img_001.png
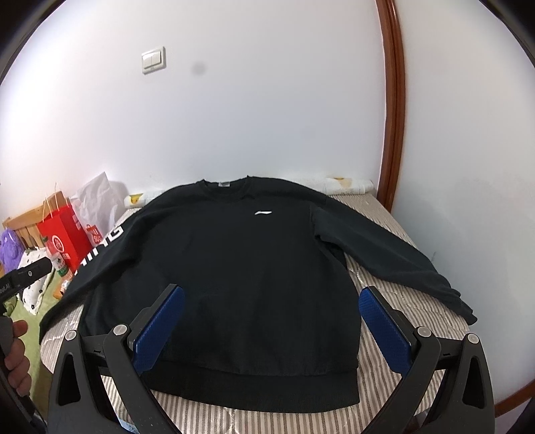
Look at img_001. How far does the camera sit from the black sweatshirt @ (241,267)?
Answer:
About 15.4 inches from the camera.
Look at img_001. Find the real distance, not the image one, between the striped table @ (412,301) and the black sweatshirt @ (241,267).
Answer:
12.6 inches or so.
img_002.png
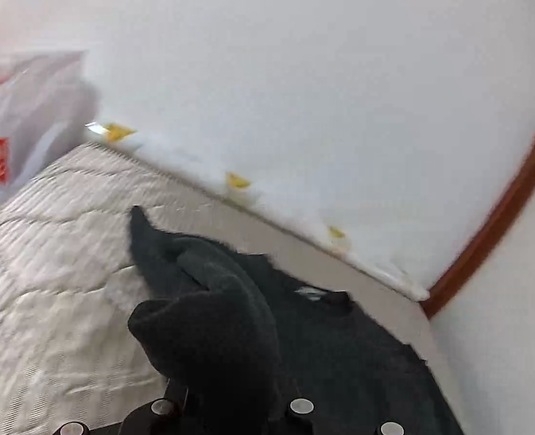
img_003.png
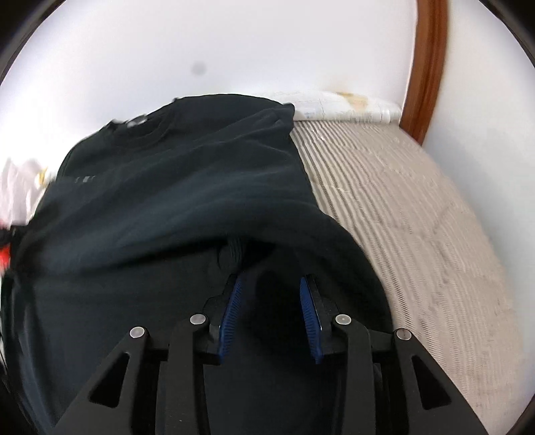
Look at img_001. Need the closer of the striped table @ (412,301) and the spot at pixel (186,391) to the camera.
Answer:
The spot at pixel (186,391) is nearer.
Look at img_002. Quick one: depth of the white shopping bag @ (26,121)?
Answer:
14.1 inches or so.
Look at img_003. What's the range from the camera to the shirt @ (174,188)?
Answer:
Its depth is about 7.4 inches.
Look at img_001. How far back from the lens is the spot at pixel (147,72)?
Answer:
17.7 inches or so.
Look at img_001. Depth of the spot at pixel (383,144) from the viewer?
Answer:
Roughly 24.7 inches.
